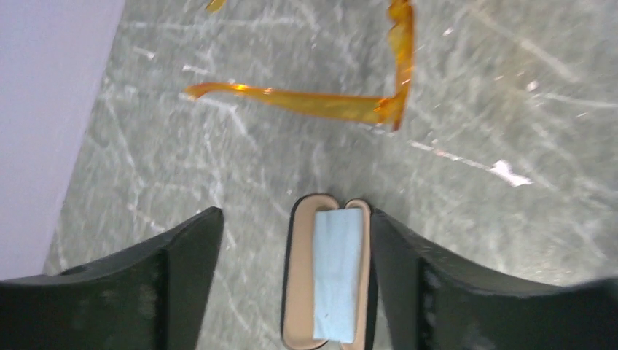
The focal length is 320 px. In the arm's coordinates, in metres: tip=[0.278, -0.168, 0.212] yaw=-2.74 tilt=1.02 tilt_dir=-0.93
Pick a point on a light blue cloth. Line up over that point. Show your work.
Light blue cloth: at (337, 233)
Going straight down, the gripper lands at: (373, 209)
Offset right in the picture ≈ -0.035 m
Offset up in the picture ≈ -0.025 m
Picture right, in the arm's axes = (cos(yaw), sin(yaw)) = (cos(-2.74), sin(-2.74)) = (-0.920, -0.391)
Picture up, in the arm's axes = (-sin(yaw), cos(yaw)) = (0.391, -0.920)
Move = offset right · picture right + offset up · picture up = -0.035 · (-0.920, -0.391) + (-0.025) · (0.391, -0.920) = (0.022, 0.037) m
New position = tip + move = (0.278, -0.168) + (0.022, 0.037) = (0.300, -0.131) m
Length of the move = √(0.022² + 0.037²) = 0.043 m
Lined up already (within 0.02 m)? 0.043 ≥ 0.02, so no
